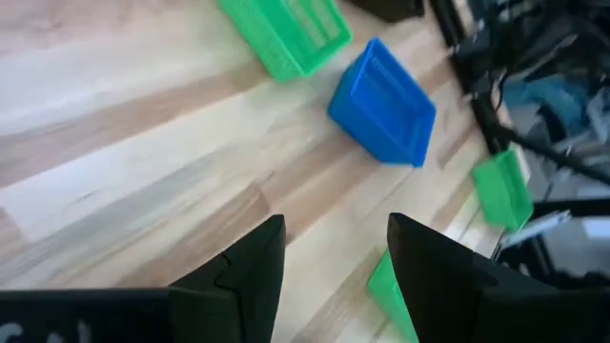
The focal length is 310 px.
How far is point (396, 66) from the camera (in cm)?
42.5
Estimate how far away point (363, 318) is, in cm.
40.8
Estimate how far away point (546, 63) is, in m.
0.56
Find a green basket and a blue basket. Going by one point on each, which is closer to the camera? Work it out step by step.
Green basket: pixel (295, 30), depth: about 40.4 cm
Blue basket: pixel (382, 109), depth: about 47.4 cm
Comparison: 40.4 < 47.4
Answer: green basket
